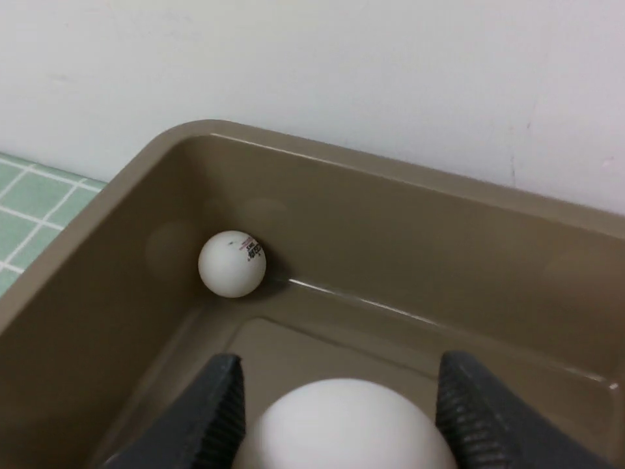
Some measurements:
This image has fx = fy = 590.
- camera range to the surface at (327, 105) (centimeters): 31.5
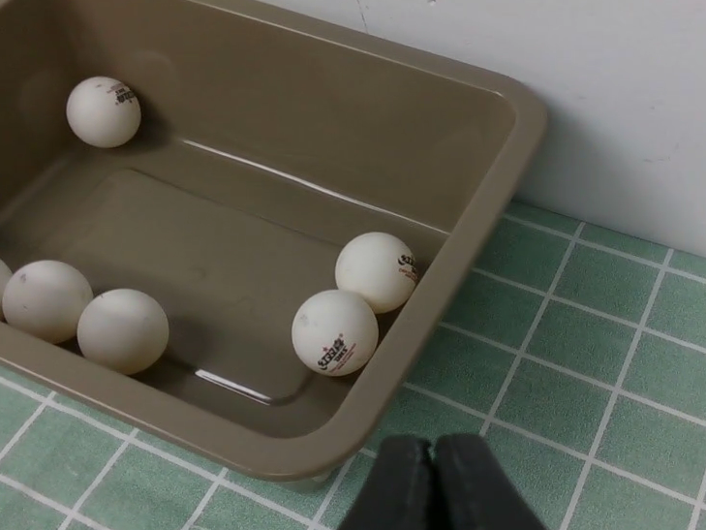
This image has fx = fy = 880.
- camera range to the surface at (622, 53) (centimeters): 39.4
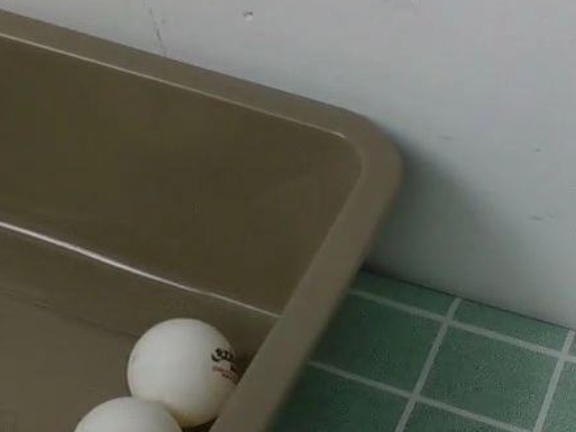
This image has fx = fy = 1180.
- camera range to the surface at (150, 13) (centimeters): 46.1
